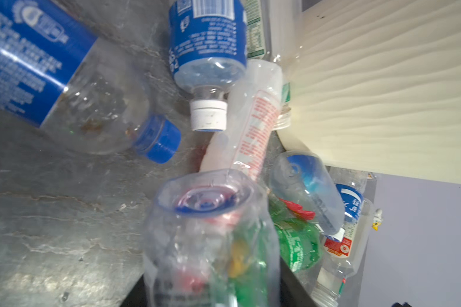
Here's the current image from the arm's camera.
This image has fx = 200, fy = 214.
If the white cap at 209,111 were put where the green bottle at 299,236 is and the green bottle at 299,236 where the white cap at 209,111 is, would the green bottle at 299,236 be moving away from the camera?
no
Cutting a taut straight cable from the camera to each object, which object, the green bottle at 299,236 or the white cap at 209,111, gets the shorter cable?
the white cap
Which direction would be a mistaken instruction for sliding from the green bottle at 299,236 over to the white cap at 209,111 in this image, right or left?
right
